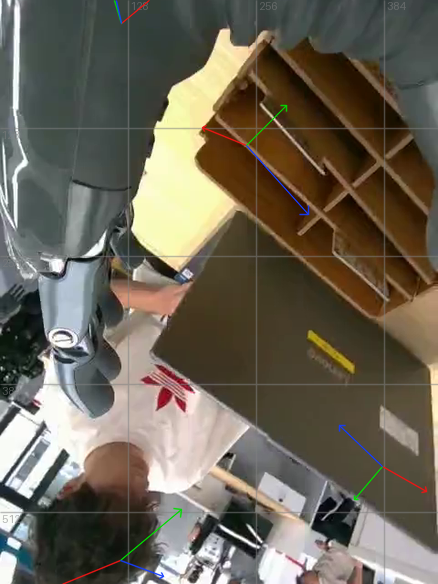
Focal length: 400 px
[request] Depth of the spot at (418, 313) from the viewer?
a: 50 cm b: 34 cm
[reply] a: 50 cm
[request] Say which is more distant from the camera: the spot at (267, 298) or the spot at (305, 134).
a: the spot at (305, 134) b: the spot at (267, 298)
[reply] b: the spot at (267, 298)
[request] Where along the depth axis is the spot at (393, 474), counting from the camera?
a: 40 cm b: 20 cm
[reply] a: 40 cm
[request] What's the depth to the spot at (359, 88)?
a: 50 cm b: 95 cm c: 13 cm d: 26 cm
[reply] d: 26 cm
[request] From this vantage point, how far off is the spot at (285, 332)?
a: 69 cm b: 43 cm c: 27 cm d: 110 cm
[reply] b: 43 cm
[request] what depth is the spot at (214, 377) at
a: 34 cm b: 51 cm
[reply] a: 34 cm
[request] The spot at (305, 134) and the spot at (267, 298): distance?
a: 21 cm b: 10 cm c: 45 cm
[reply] a: 21 cm
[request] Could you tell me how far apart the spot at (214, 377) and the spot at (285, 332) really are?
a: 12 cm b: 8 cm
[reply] a: 12 cm
